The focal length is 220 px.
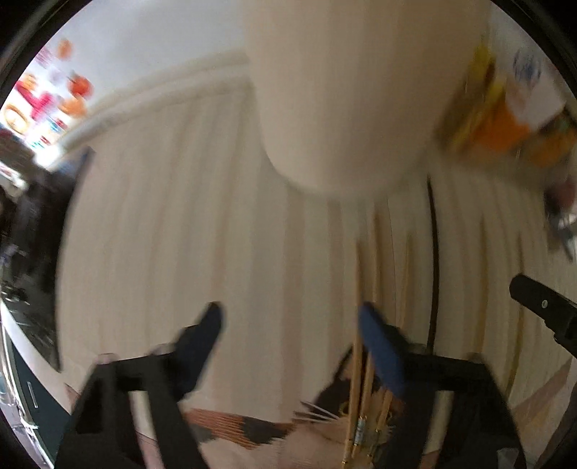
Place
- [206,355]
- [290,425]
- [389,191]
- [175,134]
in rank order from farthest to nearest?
[175,134] > [389,191] > [290,425] > [206,355]

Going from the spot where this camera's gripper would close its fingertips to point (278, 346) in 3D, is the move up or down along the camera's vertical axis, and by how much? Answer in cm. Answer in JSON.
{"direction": "down", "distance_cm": 4.7}

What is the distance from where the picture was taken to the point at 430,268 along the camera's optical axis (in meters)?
0.173

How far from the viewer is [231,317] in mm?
172

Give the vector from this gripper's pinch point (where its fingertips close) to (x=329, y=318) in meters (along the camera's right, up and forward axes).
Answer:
(0.029, -0.024, 0.038)

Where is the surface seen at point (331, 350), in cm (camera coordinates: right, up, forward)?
(3.1, -8.5, 16.1)

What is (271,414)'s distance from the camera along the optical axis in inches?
5.81

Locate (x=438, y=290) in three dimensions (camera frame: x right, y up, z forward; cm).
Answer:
(13.3, -4.2, 16.8)

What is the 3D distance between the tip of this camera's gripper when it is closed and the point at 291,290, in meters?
0.045

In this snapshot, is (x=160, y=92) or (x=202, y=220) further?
(x=160, y=92)

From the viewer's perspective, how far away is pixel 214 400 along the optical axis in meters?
0.153

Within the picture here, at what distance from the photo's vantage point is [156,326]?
0.171 m

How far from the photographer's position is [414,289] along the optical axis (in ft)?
0.557

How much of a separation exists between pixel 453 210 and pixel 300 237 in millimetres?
166

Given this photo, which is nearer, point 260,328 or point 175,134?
point 260,328

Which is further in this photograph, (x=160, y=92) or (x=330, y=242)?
(x=160, y=92)

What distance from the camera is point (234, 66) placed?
0.214 metres

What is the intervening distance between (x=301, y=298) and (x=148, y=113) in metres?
0.346

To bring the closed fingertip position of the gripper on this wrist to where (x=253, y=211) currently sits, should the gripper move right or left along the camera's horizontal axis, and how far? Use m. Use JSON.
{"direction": "left", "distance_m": 0.035}

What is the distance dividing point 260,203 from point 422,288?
16.4cm

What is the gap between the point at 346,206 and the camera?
0.190 metres

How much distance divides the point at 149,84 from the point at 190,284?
30.5 centimetres

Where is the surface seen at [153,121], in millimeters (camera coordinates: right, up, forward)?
(-203, 178, 236)

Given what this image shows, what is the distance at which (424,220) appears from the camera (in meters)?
0.185

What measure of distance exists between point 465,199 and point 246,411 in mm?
306

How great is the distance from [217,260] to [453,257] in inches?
8.72

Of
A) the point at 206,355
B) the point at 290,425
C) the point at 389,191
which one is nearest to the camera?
the point at 206,355
